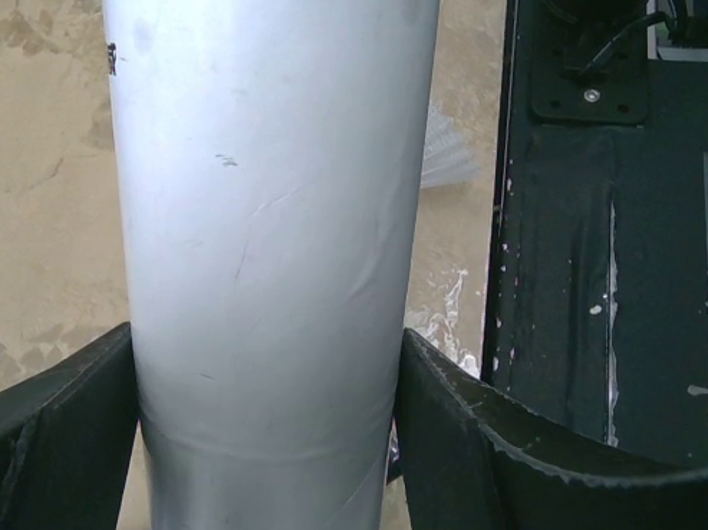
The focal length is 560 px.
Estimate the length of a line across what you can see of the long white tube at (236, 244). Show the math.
Actual span ≈ 5.4 cm
Edges: (125, 244), (411, 244)
Span in pixels = 411 − 125 = 286 px
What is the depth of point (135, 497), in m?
0.104
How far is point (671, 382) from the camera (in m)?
0.298
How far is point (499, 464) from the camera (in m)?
0.066
